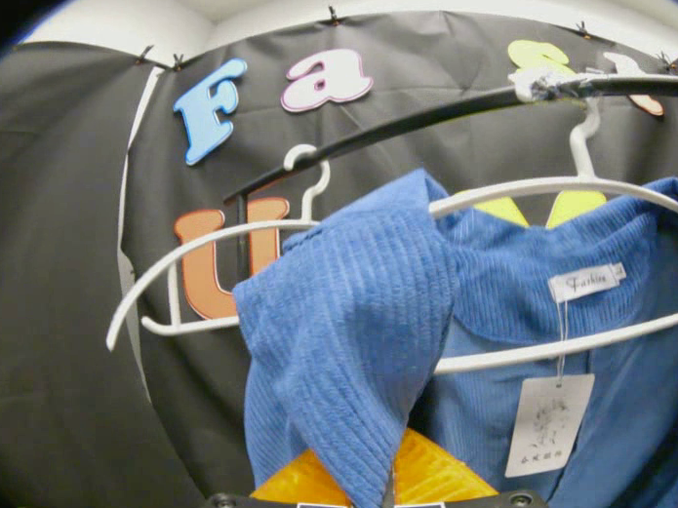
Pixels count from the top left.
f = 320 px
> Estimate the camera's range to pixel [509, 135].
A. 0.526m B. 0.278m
A
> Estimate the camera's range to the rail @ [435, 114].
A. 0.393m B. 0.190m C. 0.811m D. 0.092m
B
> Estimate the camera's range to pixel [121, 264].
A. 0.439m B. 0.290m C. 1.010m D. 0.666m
D
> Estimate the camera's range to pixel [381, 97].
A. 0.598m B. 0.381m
A
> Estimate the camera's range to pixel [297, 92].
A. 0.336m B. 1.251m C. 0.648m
C
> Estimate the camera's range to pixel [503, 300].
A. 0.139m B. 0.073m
A
